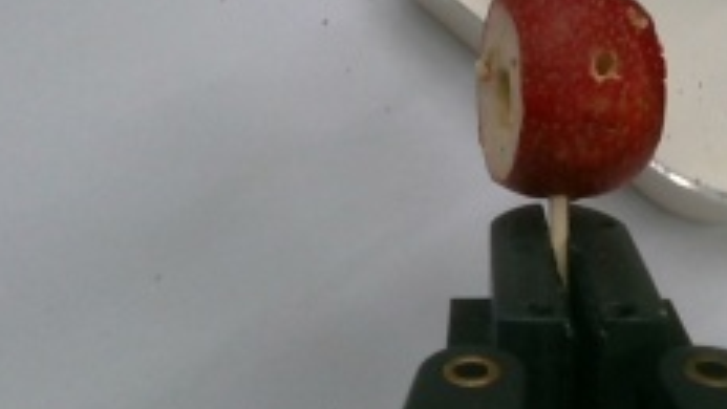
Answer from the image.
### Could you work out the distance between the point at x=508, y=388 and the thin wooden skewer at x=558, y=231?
About 1.2 inches

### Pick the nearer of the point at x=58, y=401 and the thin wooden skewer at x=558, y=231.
The thin wooden skewer at x=558, y=231

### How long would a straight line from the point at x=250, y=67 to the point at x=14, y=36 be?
About 2.6 inches

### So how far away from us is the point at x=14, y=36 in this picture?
About 8.2 inches

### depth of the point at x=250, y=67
About 7.9 inches

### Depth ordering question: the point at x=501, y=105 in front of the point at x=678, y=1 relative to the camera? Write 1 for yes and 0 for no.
1

